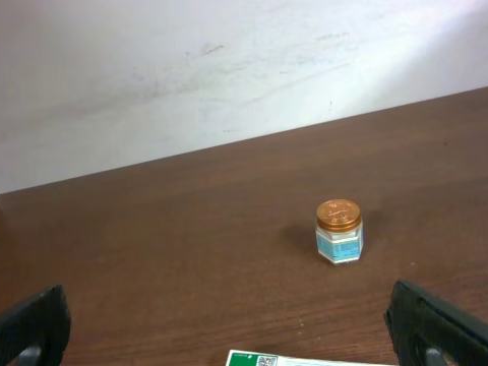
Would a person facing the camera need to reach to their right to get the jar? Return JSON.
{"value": "no"}
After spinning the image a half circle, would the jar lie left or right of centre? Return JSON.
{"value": "left"}
